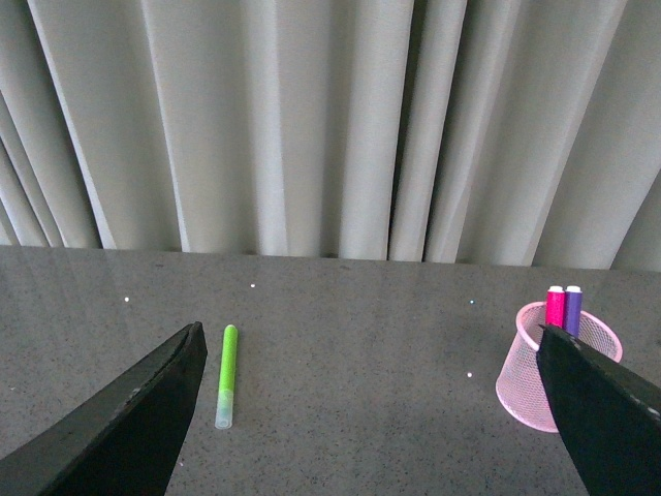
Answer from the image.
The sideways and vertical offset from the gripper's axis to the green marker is 4.7 inches left and 10.1 inches down.
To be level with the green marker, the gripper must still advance 9.2 inches.
